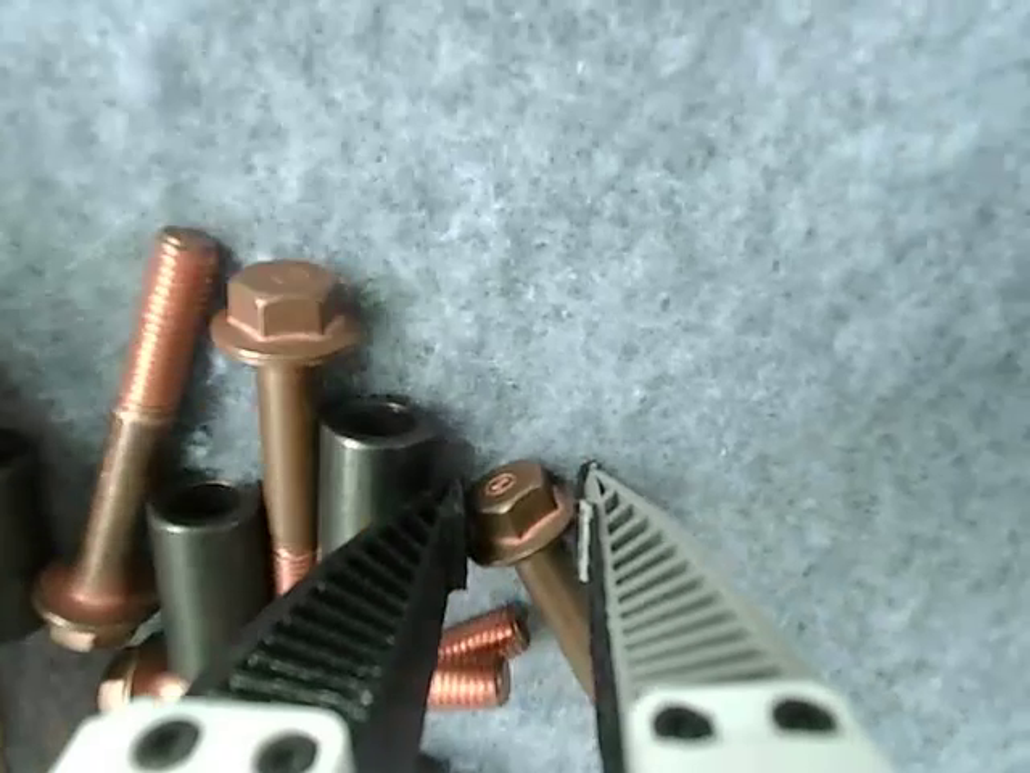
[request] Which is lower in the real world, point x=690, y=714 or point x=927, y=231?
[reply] Point x=927, y=231
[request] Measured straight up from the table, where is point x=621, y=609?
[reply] 34 millimetres
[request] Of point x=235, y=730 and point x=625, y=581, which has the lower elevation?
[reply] Point x=625, y=581
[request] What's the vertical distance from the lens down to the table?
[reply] 106 millimetres
